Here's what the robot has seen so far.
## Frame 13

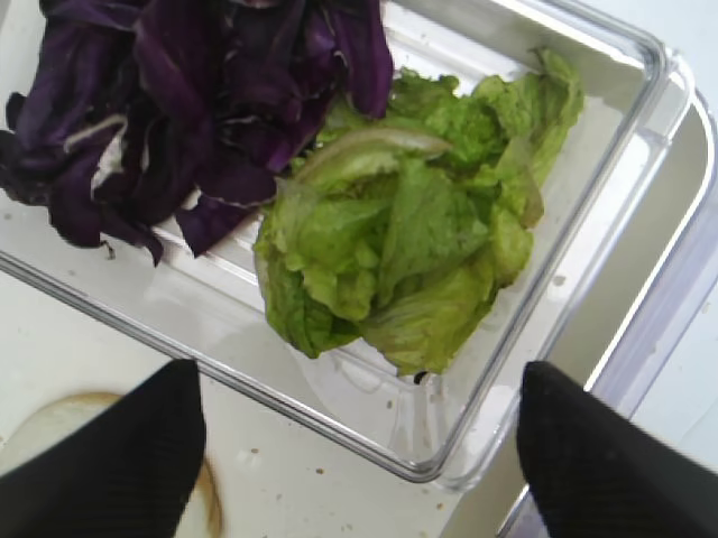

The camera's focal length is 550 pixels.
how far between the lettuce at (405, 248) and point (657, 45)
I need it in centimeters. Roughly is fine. Roughly 8cm
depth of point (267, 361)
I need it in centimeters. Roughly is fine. Roughly 21cm
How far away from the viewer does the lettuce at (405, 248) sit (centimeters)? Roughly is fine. Roughly 16cm
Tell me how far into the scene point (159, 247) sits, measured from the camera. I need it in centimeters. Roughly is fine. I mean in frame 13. Roughly 21cm
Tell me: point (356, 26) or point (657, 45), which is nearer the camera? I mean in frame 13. Point (657, 45)
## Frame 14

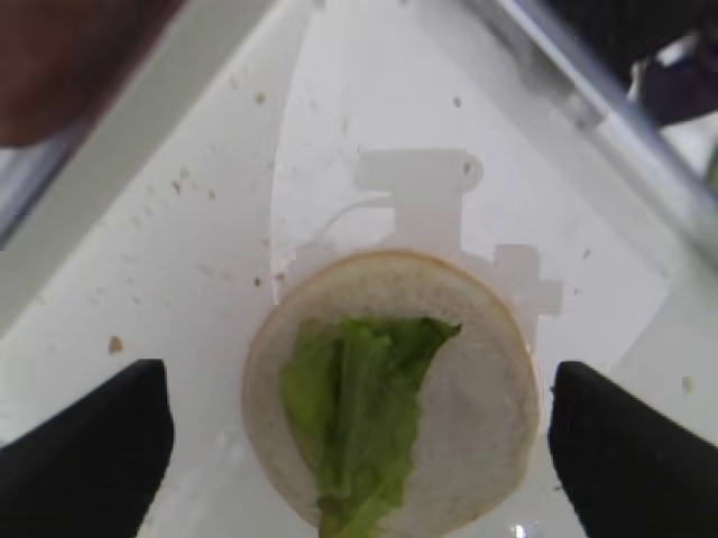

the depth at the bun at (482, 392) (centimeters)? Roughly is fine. Roughly 17cm
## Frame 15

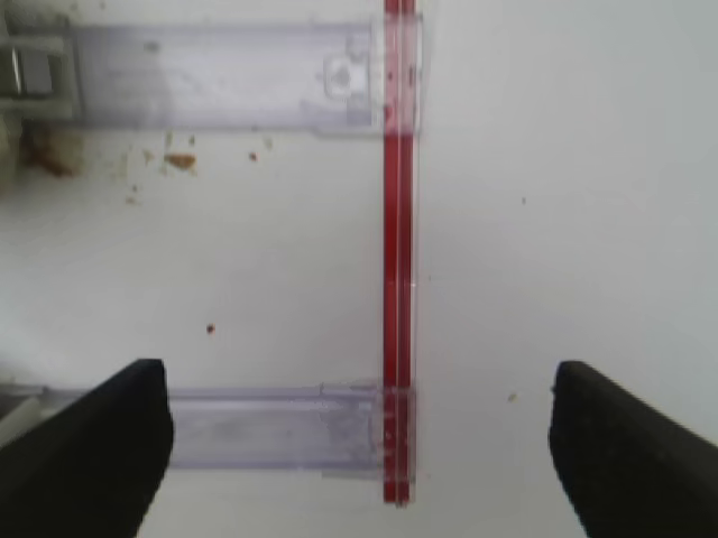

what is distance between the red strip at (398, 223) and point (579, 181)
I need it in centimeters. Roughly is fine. Roughly 6cm
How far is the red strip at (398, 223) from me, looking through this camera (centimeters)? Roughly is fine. Roughly 20cm
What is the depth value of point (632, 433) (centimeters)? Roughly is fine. Roughly 9cm
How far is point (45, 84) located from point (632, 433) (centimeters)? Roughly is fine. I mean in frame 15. Roughly 18cm
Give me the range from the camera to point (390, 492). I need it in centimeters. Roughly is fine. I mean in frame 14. Roughly 18cm
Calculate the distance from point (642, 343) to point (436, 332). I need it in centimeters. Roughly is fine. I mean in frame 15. Roughly 8cm
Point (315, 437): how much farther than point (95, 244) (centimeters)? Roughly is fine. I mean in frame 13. Roughly 3cm
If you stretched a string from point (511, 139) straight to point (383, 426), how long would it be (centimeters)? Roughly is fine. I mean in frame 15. Roughly 12cm
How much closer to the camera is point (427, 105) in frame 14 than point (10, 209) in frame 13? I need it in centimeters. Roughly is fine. 5cm
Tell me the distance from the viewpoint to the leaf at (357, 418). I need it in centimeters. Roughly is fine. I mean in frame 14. Roughly 15cm
